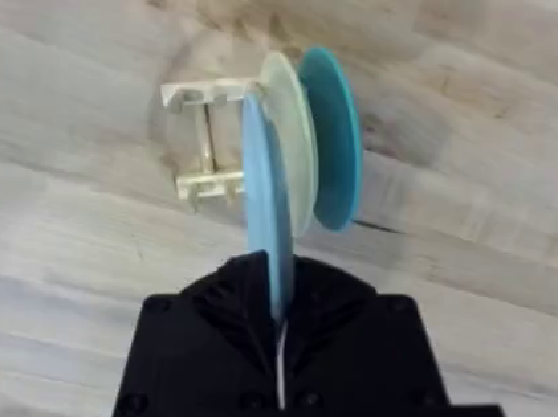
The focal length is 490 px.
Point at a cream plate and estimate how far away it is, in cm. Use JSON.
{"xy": [293, 139], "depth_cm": 27.6}
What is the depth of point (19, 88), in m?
0.337
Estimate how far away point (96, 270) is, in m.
0.391
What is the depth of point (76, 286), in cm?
39.4
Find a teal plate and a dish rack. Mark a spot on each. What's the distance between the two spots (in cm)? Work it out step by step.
Teal plate: at (334, 133), depth ≈ 27.4 cm
Dish rack: at (204, 146), depth ≈ 36.0 cm
Difference in the image plane ≈ 8.6 cm
Depth difference = 36.0 - 27.4 = 8.6 cm
Total distance = √(difference in the image plane² + depth difference²) = √(8.6² + 8.6²) = 12.2 cm
